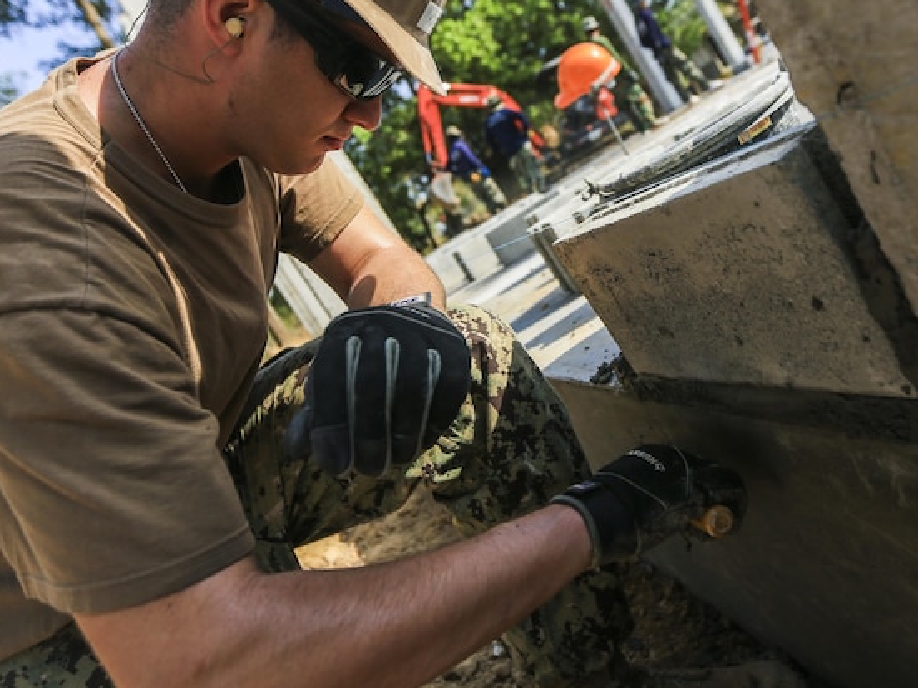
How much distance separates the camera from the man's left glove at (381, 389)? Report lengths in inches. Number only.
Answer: 29.8
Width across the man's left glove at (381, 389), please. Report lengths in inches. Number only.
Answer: 4.8
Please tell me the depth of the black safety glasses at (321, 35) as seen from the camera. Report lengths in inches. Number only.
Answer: 31.1
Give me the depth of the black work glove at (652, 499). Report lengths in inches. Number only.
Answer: 30.2
